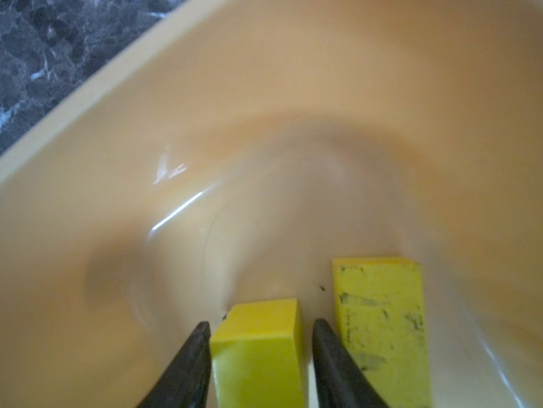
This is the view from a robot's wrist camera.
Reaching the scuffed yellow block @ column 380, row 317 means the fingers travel 43 millimetres right, 15 millimetres up and 5 millimetres back.
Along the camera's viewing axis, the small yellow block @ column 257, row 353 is 76 millimetres out.
